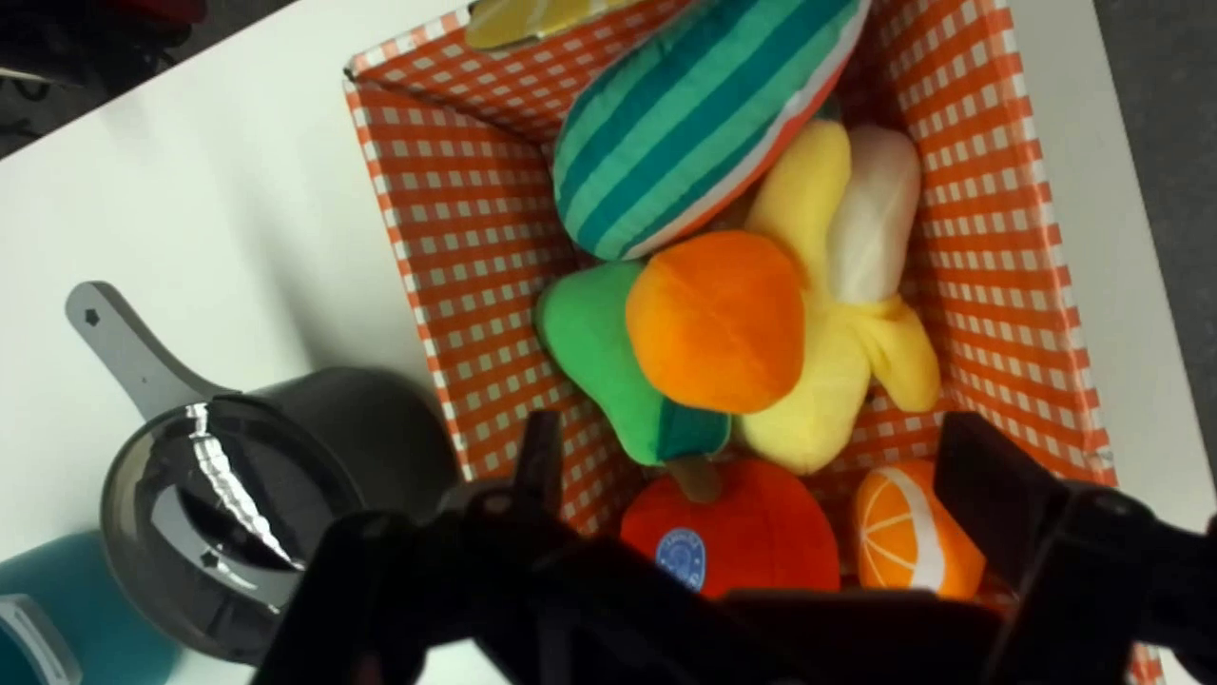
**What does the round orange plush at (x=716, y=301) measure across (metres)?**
roughly 0.051 m

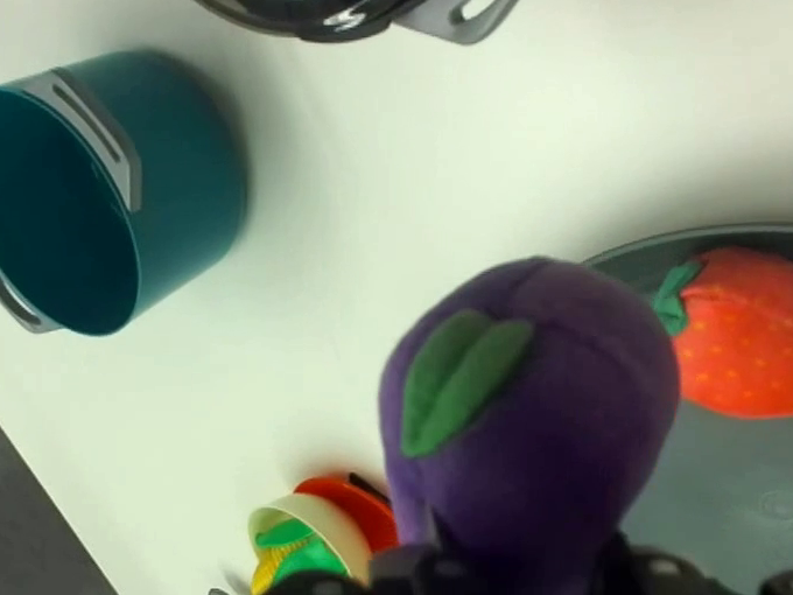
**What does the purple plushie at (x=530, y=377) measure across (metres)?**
roughly 0.045 m

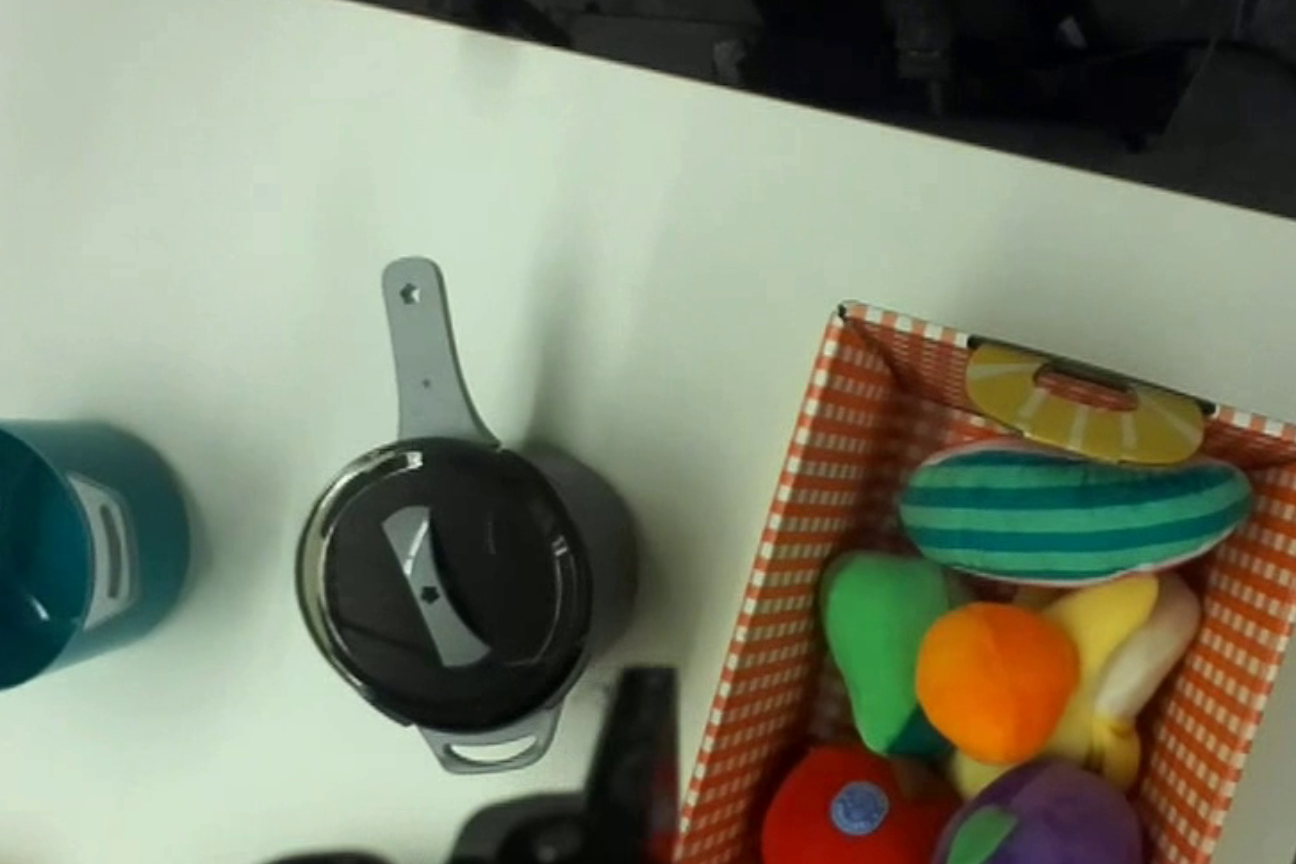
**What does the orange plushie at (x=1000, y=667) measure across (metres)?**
roughly 0.053 m

